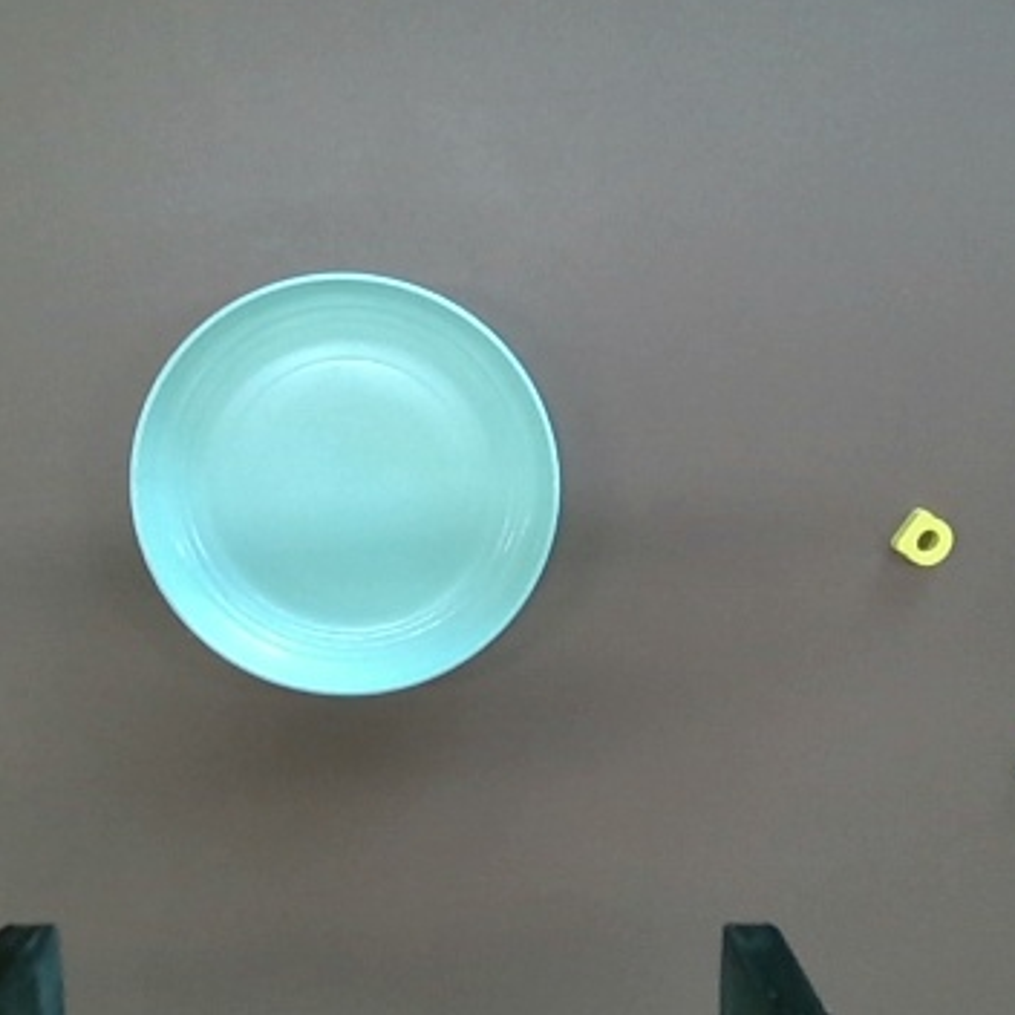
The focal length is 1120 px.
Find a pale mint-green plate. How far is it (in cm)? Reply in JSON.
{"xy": [344, 468], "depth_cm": 53.4}
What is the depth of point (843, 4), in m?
0.51
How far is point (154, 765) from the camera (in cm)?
56.2
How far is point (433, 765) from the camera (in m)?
0.57
